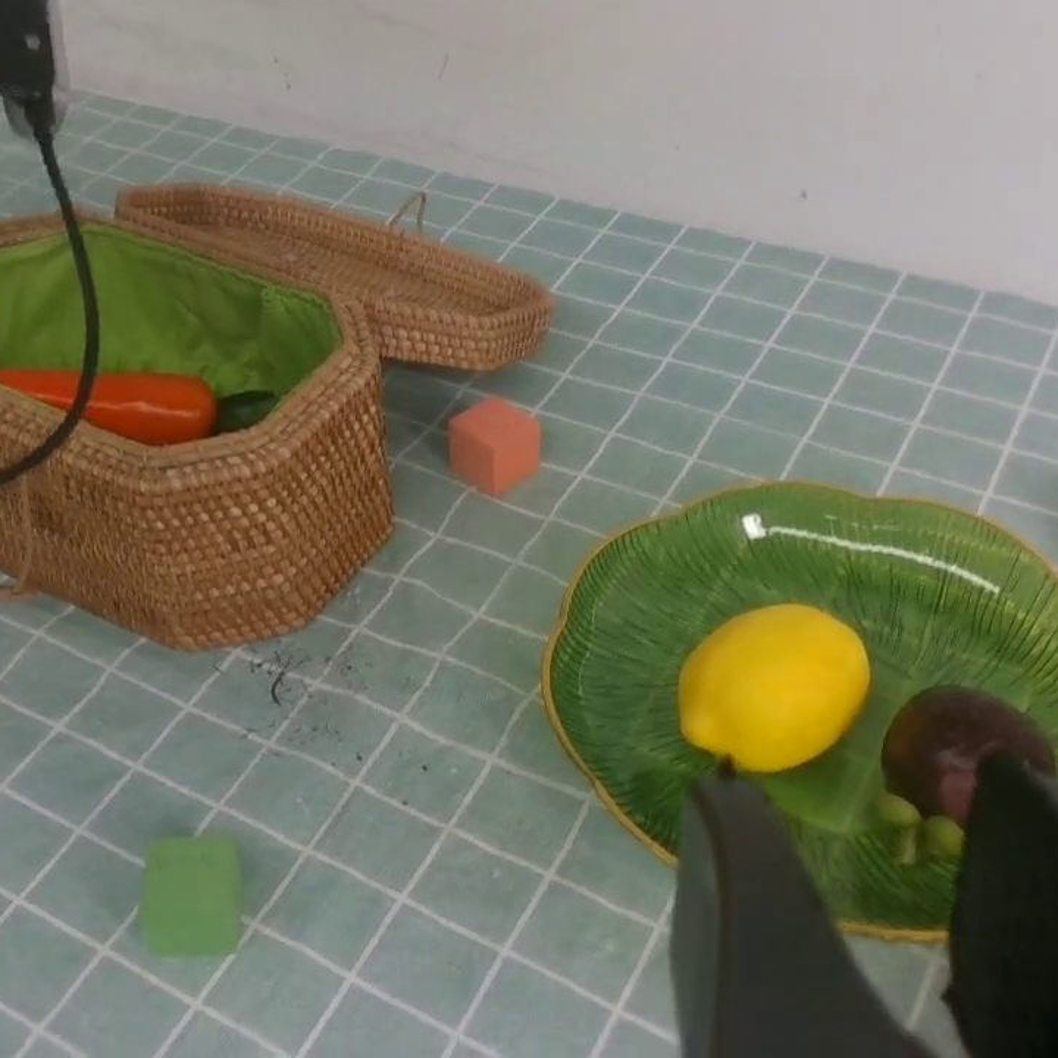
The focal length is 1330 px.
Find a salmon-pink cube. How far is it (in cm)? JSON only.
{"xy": [494, 435], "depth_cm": 72.2}
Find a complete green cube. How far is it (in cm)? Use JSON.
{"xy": [193, 864], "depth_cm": 53.9}
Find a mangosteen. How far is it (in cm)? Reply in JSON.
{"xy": [957, 725], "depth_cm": 52.6}
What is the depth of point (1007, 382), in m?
0.772
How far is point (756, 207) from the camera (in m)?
0.899
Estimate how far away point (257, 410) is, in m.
0.712
